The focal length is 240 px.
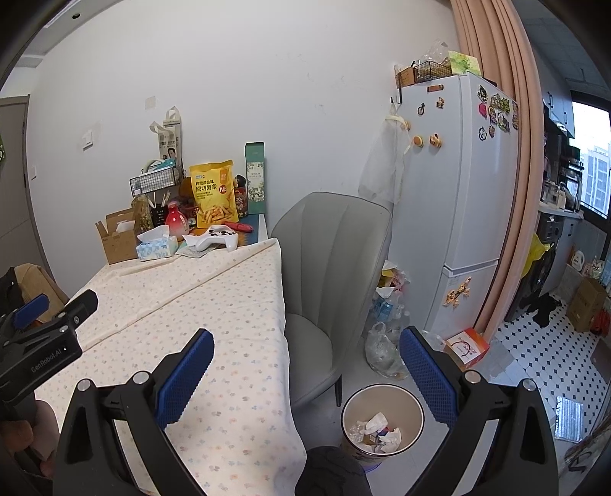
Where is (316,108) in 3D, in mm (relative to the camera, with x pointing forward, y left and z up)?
(1021, -55, 786)

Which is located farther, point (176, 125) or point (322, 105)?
point (322, 105)

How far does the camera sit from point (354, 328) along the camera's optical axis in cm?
61.2

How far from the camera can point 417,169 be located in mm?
1008

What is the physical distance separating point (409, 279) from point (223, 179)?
3.569 ft

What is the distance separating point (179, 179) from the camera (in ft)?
3.259

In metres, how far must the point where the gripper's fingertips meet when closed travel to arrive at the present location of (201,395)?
0.288

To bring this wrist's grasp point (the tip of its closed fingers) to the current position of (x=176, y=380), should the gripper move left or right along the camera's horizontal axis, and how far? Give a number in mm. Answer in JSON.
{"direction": "left", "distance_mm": 49}

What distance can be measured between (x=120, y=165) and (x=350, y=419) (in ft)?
5.320

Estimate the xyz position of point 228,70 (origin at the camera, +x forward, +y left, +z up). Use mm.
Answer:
(847, 388, 973)

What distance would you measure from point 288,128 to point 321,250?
693 mm

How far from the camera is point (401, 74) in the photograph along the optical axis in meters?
0.891

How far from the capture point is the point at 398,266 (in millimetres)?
1334

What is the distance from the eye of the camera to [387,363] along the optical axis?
1.063 metres

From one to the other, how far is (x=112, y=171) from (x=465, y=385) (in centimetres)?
154.5

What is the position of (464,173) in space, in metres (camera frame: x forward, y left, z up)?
(0.724, -0.632, 0.349)

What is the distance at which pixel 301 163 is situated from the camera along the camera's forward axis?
1141 mm

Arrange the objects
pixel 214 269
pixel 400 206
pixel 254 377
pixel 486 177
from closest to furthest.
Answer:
pixel 254 377, pixel 214 269, pixel 486 177, pixel 400 206

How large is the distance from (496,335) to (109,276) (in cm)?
218.4

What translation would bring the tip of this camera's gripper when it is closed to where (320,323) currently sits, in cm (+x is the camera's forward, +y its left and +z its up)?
(72.4, -5.4, -19.4)

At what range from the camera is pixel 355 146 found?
1139mm

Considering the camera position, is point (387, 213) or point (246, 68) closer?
point (387, 213)

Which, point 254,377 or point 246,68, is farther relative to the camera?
point 246,68

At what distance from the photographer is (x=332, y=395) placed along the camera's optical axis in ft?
3.323

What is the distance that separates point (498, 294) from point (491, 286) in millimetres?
71

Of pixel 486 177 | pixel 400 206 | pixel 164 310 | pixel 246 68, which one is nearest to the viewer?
pixel 164 310

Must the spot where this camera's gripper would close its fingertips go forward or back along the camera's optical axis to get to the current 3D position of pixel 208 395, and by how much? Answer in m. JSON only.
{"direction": "forward", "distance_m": 0.167}
